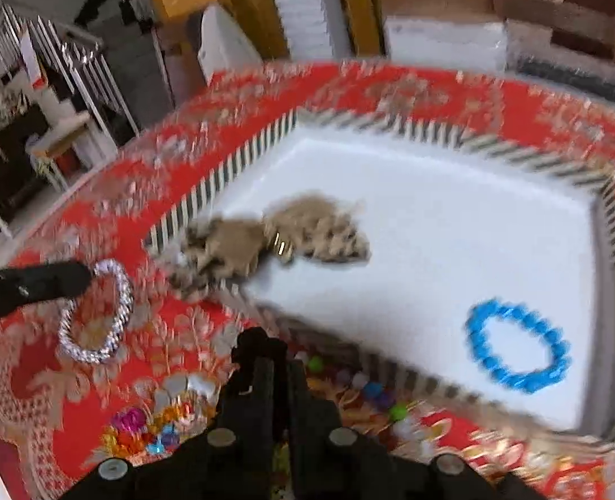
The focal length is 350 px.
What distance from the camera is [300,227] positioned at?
0.750 feet

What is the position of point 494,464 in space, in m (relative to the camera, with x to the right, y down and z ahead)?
(0.098, 0.103, 0.131)

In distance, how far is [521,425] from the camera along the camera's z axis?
122mm

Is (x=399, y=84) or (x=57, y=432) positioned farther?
(x=399, y=84)

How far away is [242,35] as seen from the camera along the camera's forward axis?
1057 millimetres

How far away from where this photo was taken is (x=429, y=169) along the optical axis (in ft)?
0.983

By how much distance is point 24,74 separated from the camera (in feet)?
7.388

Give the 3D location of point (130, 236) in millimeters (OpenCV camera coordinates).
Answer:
(-181, -17, 324)

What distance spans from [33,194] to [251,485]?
3.728 meters

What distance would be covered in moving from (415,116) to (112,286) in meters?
0.382

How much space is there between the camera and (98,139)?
221.7cm

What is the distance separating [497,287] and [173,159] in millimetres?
409

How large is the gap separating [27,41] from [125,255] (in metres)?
3.259

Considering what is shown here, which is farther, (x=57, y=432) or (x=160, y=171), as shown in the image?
(x=160, y=171)

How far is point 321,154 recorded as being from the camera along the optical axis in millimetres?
349

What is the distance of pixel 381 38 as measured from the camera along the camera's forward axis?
3.227 feet

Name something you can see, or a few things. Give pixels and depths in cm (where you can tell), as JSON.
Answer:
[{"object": "bright gem bracelet", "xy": [145, 430]}, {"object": "tray", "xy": [458, 210], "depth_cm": 25.7}, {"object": "multicoloured bead bracelet", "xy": [367, 396]}, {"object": "blue bead bracelet", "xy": [517, 343]}]

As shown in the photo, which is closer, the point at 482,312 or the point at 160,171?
the point at 482,312
